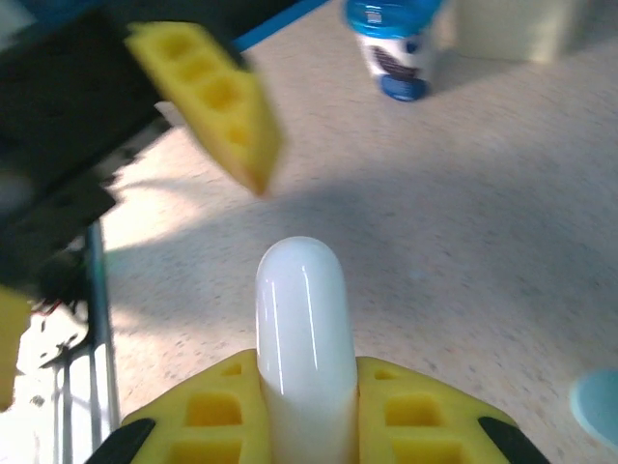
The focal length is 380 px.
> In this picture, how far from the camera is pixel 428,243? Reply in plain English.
The range from the camera to pixel 428,243 is 0.319 m.
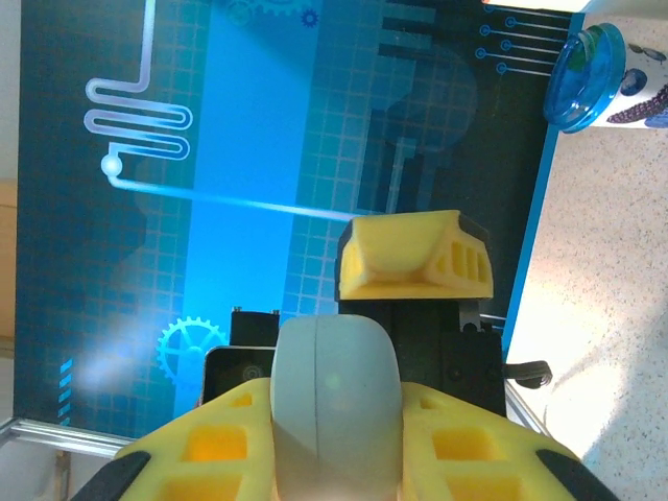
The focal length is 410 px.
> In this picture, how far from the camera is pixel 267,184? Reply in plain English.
The range from the camera to pixel 267,184 is 0.742 m.
